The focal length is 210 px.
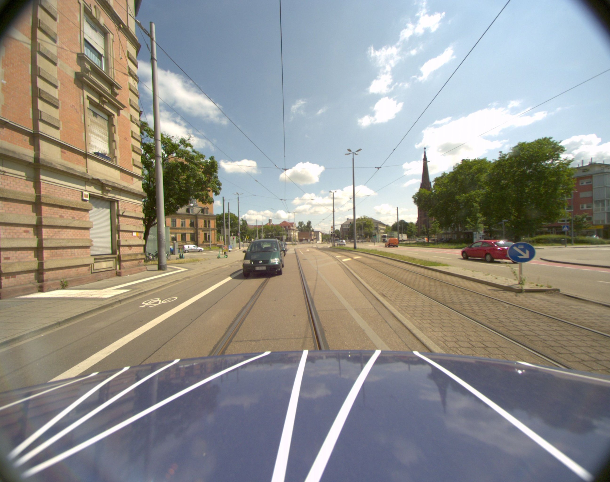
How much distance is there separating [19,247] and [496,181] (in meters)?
57.6

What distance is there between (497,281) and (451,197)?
1986 inches

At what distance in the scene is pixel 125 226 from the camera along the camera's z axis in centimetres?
992

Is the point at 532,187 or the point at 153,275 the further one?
the point at 532,187

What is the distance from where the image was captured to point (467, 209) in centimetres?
4842

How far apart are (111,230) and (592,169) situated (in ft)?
281

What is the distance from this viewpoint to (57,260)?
6961 mm

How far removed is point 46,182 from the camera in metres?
6.74

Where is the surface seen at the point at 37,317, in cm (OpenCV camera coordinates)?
(-614, 169, 489)

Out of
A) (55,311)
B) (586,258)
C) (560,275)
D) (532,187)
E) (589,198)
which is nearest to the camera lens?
(55,311)

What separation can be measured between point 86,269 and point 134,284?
1.64 meters

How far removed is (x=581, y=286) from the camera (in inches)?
268

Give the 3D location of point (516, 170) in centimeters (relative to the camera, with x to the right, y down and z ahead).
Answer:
(3762, -1293, 3833)

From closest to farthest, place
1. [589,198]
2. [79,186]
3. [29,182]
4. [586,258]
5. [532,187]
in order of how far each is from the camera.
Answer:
[29,182]
[79,186]
[586,258]
[532,187]
[589,198]

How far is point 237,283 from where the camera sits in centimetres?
905

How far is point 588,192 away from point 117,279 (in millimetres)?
85290

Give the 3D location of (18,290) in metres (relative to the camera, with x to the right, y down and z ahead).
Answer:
(-8.19, 1.34, 6.09)

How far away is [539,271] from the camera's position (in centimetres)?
977

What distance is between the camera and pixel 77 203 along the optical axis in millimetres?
7707

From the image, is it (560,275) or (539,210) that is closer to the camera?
(560,275)

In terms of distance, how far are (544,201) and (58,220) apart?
5691 cm

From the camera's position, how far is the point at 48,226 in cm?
670

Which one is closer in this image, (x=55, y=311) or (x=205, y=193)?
(x=55, y=311)
